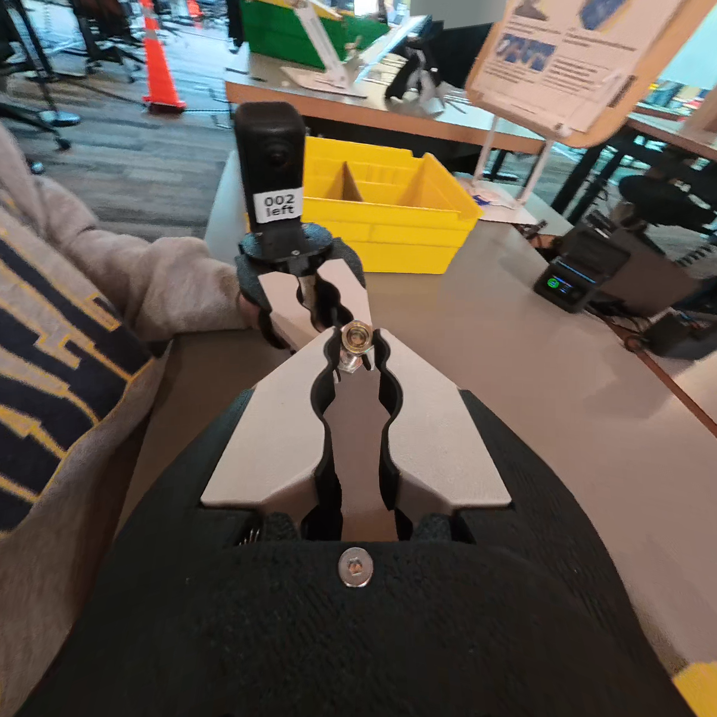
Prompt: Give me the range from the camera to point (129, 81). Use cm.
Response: 309.9 centimeters

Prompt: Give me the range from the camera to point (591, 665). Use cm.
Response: 4.0 centimeters

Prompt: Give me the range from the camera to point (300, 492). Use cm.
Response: 6.8 centimeters

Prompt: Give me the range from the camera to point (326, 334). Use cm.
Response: 12.6 centimeters

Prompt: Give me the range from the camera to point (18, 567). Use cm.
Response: 15.2 centimeters

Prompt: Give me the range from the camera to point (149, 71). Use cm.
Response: 254.2 centimeters

